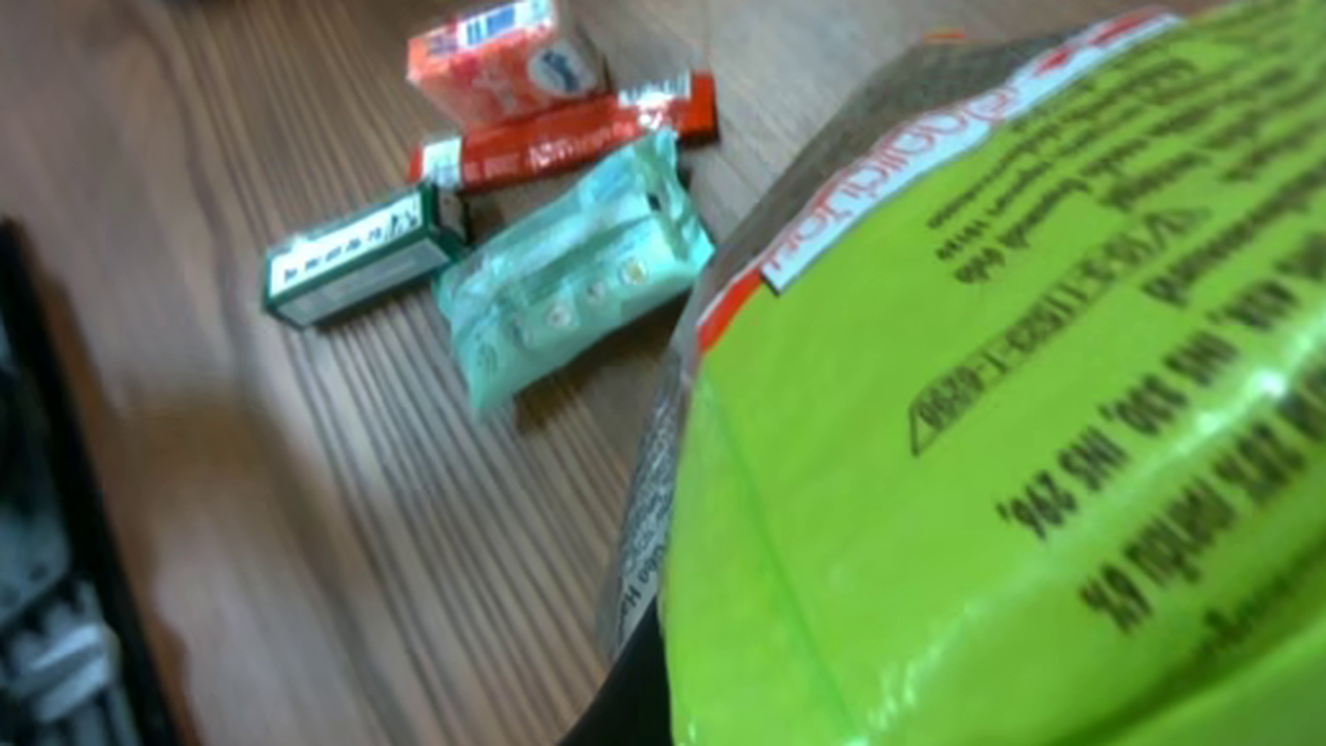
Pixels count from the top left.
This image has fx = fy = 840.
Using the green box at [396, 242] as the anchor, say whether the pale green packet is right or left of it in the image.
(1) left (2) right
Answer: 2
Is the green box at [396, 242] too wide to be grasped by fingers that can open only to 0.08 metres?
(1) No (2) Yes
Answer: 1
